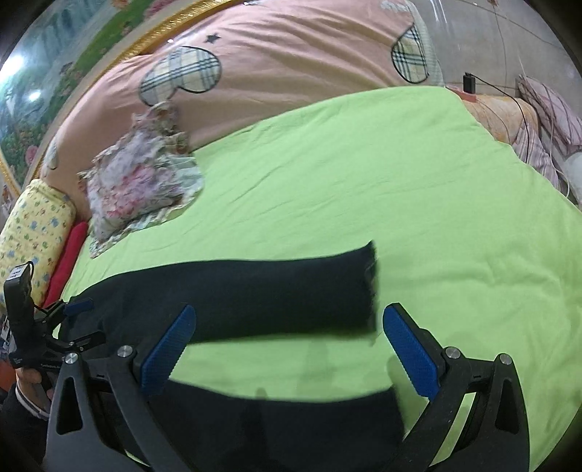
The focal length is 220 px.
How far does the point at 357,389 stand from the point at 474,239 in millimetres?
179

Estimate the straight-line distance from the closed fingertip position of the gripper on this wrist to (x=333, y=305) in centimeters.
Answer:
4.7

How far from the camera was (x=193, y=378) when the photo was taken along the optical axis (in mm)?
183

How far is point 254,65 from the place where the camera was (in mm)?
376

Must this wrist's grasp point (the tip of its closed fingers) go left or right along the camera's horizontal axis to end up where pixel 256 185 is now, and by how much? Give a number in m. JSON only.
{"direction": "left", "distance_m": 0.056}

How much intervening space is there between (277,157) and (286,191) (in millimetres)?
103

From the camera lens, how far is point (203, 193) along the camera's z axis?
41.8cm

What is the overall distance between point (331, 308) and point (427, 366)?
0.337 ft

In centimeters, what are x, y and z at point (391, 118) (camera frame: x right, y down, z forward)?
(18.9, -23.1, 34.2)

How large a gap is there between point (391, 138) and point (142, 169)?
508 mm

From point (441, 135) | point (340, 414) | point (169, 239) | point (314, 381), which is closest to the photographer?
point (340, 414)

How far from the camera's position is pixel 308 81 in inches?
15.85

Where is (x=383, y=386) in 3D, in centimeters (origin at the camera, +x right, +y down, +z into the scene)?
(6.7, 10.6, 12.8)

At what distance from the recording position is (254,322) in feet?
0.618

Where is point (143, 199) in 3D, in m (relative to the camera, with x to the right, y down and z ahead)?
(-0.333, -0.096, 0.420)

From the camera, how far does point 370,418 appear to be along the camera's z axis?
10.9 centimetres

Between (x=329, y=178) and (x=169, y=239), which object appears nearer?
(x=329, y=178)

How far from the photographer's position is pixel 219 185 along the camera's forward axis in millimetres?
407

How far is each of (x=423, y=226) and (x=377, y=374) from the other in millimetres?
152

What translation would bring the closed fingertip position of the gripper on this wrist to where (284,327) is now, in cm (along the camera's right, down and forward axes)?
(-0.7, 3.7, 5.3)

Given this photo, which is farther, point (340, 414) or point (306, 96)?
point (306, 96)

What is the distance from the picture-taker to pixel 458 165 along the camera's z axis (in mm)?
234

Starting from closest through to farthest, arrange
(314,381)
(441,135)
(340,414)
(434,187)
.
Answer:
(340,414)
(314,381)
(434,187)
(441,135)

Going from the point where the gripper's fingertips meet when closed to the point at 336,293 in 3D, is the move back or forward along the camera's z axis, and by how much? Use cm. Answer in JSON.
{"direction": "forward", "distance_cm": 3.5}

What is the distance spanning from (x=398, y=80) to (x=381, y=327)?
1.777ft

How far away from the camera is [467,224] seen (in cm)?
18.2

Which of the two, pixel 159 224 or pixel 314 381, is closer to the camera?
pixel 314 381
